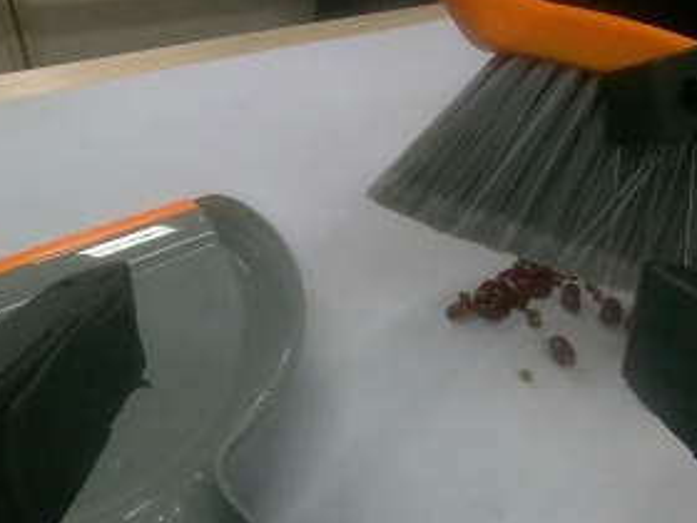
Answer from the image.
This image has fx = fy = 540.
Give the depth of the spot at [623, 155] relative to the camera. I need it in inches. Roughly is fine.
Maybe 7 inches.
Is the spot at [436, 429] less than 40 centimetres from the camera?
yes
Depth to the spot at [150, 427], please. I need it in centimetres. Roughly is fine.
17 centimetres, roughly.
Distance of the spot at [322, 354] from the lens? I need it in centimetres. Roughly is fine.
Roughly 20 centimetres from the viewpoint.
